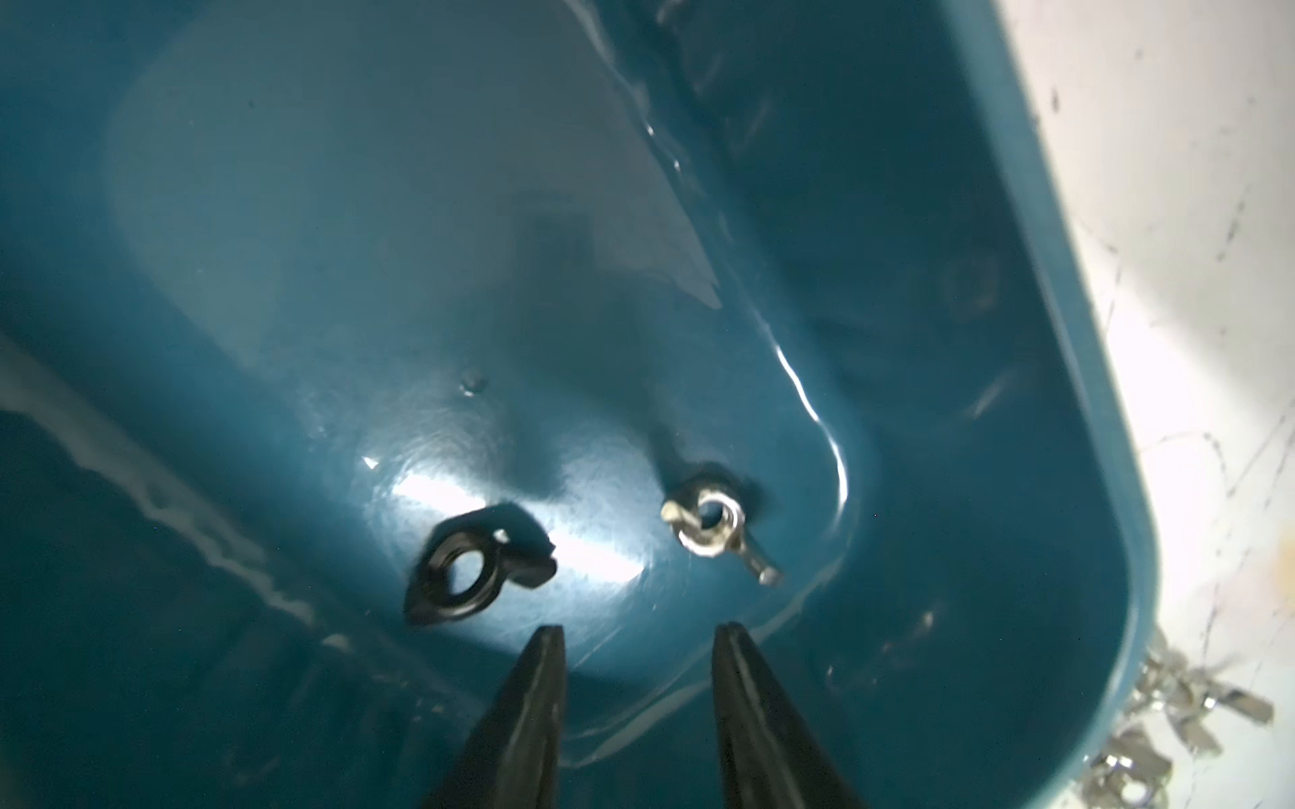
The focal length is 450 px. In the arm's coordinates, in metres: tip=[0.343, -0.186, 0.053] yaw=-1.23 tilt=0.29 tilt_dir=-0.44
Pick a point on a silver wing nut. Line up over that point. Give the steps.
Silver wing nut: at (712, 526)
Spot straight below the gripper: (615, 552)
Offset right in the picture ≈ 0.028 m
Offset up in the picture ≈ 0.006 m
Picture right, in the arm's axes = (cos(yaw), sin(yaw)) = (cos(-1.23), sin(-1.23)) = (0.334, -0.942)
Picture up, in the arm's axes = (-sin(yaw), cos(yaw)) = (0.942, 0.334)
Move = offset right × picture right + offset up × picture up = 0.028 × (0.334, -0.942) + 0.006 × (0.942, 0.334) = (0.015, -0.024) m
Target = tip + move = (0.343, -0.186) + (0.015, -0.024) = (0.358, -0.210) m
Length of the move = √(0.015² + (-0.024)²) = 0.028 m
Lined up to begin with (within 0.02 m)? 0.028 ≥ 0.02, so no
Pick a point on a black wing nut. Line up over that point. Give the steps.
Black wing nut: at (471, 574)
Spot straight below the gripper: (615, 552)
Offset right in the picture ≈ -0.039 m
Offset up in the picture ≈ -0.001 m
Picture right, in the arm's axes = (cos(yaw), sin(yaw)) = (cos(-1.23), sin(-1.23)) = (0.334, -0.942)
Picture up, in the arm's axes = (-sin(yaw), cos(yaw)) = (0.942, 0.334)
Move = offset right × picture right + offset up × picture up = -0.039 × (0.334, -0.942) + (-0.001) × (0.942, 0.334) = (-0.014, 0.036) m
Target = tip + move = (0.343, -0.186) + (-0.014, 0.036) = (0.329, -0.150) m
Length of the move = √((-0.014)² + 0.036²) = 0.039 m
Lined up to begin with (within 0.02 m)? 0.039 ≥ 0.02, so no
